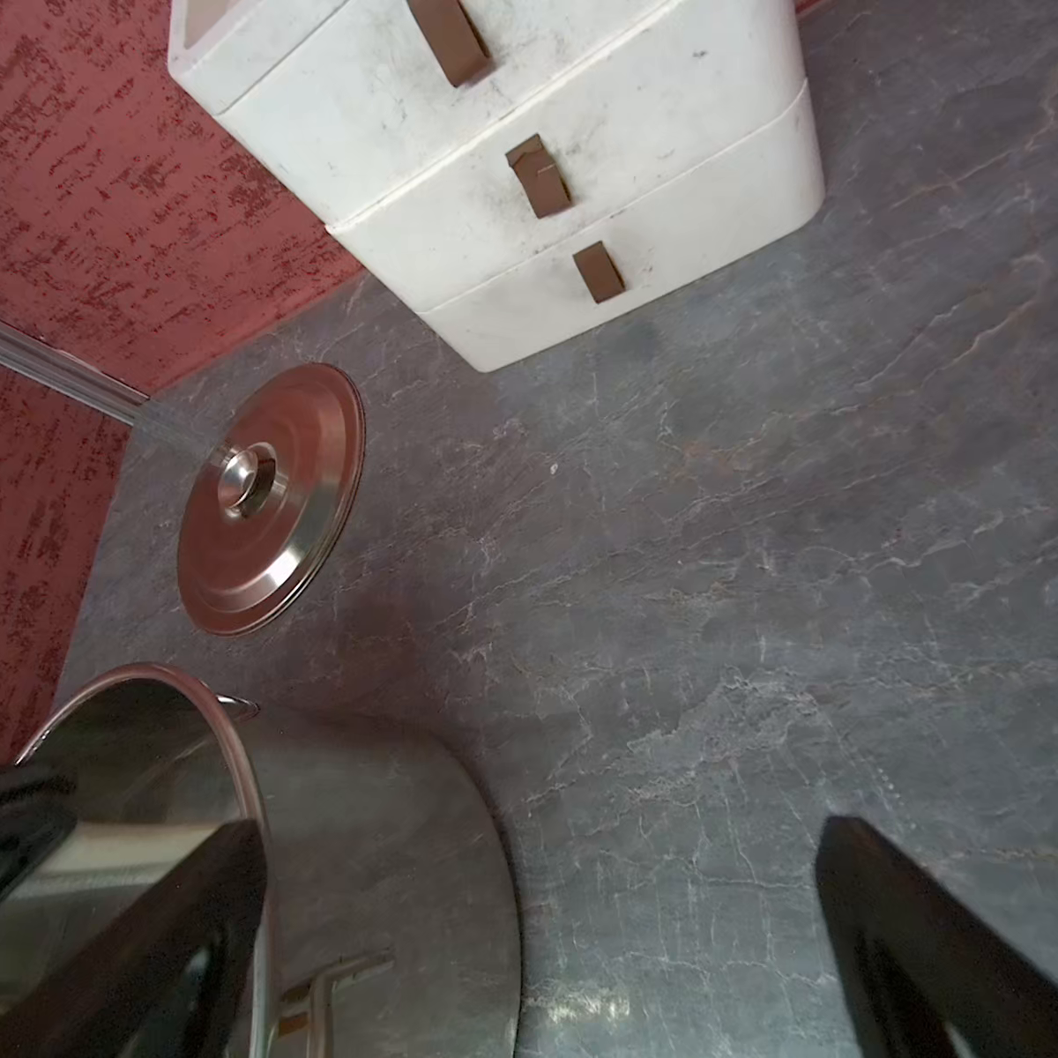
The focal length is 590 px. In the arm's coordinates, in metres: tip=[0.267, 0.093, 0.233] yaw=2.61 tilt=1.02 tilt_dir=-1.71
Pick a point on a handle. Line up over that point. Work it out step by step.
Handle: pixel (533, 163)
Where the gripper would land: (796, 835)
Error right in the image ≈ -0.056 m
Error up in the image ≈ 0.299 m
Image right, in the arm's axes = (cos(yaw), sin(yaw)) = (cos(2.61), sin(2.61)) = (-0.862, 0.507)
Image up, in the arm's axes = (-sin(yaw), cos(yaw)) = (-0.507, -0.862)
Move = error right × image right + error up × image up = -0.056 × (-0.862, 0.507) + 0.299 × (-0.507, -0.862) = (-0.103, -0.286) m
Target = tip + move = (0.267, 0.093) + (-0.103, -0.286) = (0.164, -0.193) m
Distance to move = √((-0.103)² + (-0.286)²) = 0.304 m
Lined up before moving (within 0.02 m)? 0.304 ≥ 0.02, so no
